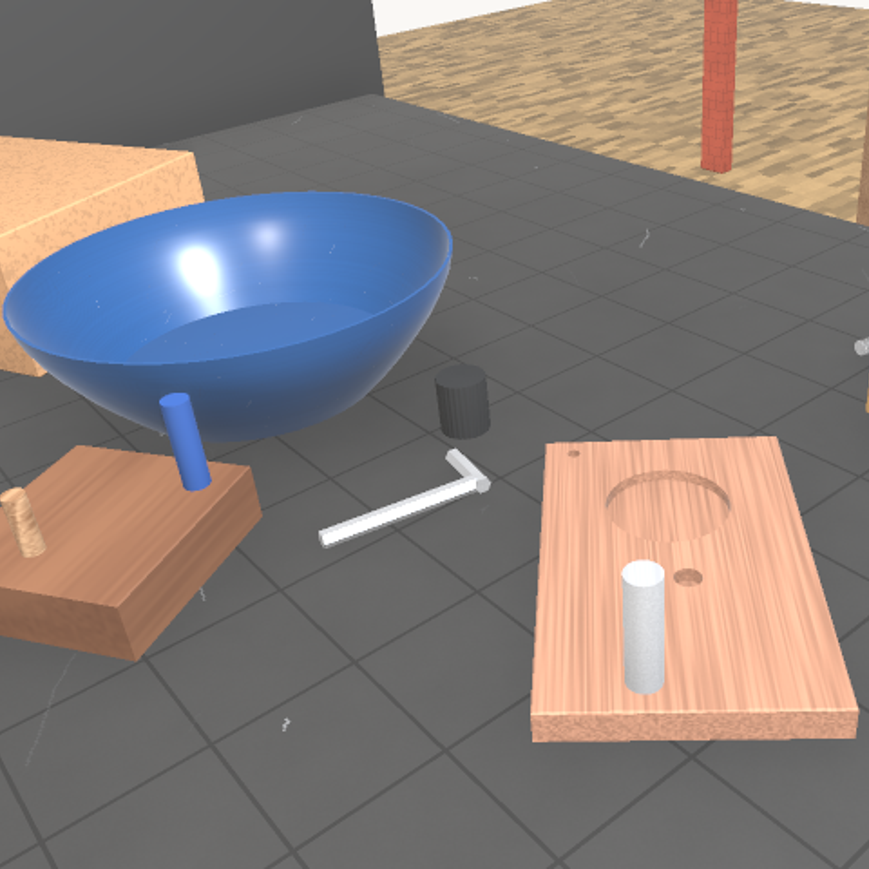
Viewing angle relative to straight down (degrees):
59
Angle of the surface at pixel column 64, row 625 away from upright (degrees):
0
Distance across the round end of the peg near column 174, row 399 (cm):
0.9
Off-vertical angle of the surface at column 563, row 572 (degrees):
90
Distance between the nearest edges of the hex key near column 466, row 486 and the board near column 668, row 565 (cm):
1.8
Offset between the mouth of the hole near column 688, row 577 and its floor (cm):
0.4
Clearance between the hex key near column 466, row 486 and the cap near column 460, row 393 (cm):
1.3
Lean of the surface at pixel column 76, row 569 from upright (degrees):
90
